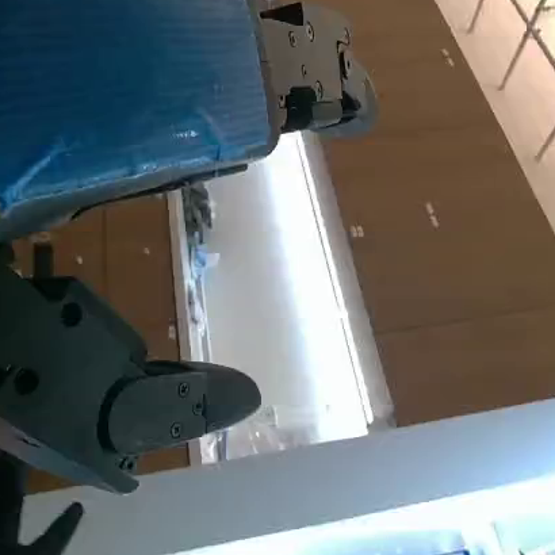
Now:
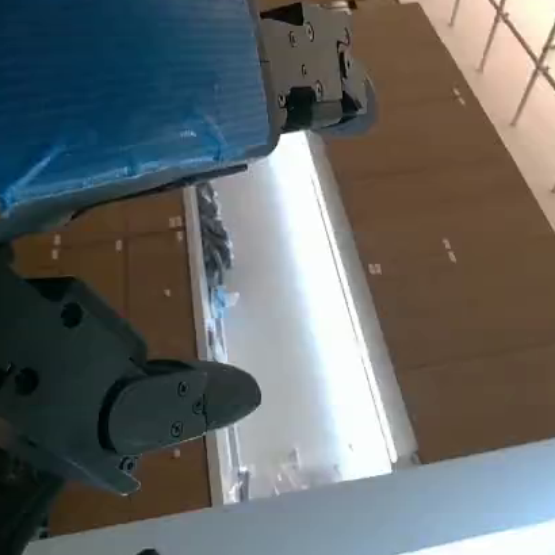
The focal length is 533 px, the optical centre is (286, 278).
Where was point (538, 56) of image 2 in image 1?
[529, 17]
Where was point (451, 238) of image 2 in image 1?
[435, 202]
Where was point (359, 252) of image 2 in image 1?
[341, 211]
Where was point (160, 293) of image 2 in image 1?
[139, 251]
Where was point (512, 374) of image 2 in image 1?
[488, 339]
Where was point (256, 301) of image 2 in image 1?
[237, 261]
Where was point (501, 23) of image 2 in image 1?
out of view
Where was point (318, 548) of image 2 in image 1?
[295, 507]
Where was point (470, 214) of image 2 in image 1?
[454, 179]
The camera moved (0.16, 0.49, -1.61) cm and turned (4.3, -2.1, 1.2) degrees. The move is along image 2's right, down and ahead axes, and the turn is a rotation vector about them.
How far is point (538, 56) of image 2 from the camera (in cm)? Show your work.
In image 1: (529, 17)
Lens distortion: small
Without the rotation = (529, 17) rotated by (-4.3, 2.1, -1.2) degrees = (539, 56)
Disparity in x = 539 − 538 = 1 px, too small to triangulate
Depth ≈ 321.9 cm
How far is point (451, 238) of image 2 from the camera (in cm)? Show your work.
In image 1: (435, 202)
Lens distortion: small
Without the rotation = (435, 202) rotated by (-4.3, 2.1, -1.2) degrees = (454, 239)
Disparity in x = 454 − 451 = 3 px, too small to triangulate
Depth ≈ 217.1 cm
